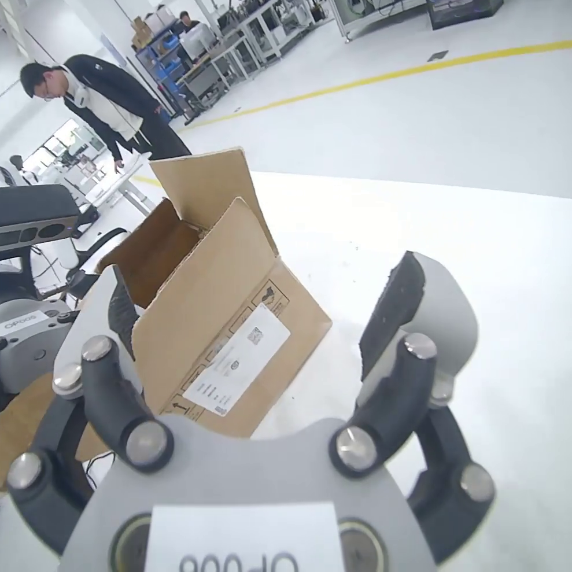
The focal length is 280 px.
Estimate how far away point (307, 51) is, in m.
3.597
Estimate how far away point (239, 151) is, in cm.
24.0
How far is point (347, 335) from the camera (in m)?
0.376
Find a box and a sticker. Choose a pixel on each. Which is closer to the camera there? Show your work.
Box: pixel (202, 265), depth ≈ 25.6 cm
Sticker: pixel (261, 335), depth ≈ 32.5 cm
Compare the depths: 25.6 < 32.5
Closer to the camera: box
